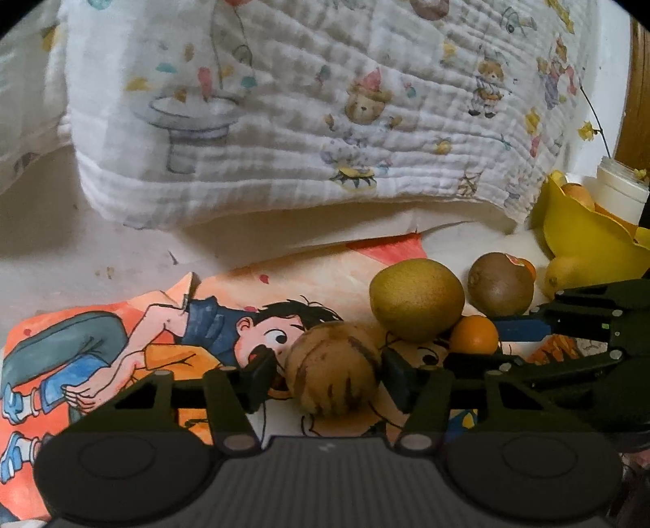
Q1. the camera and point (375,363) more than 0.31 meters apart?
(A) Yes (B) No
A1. B

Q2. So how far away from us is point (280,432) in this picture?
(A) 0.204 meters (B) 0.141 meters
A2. B

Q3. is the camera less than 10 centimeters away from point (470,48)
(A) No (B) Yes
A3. A

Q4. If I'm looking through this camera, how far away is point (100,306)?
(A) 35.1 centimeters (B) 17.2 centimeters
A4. B

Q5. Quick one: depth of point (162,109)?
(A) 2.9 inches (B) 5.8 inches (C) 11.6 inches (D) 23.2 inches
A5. A

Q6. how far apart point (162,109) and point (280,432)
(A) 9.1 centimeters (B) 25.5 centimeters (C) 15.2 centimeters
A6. C

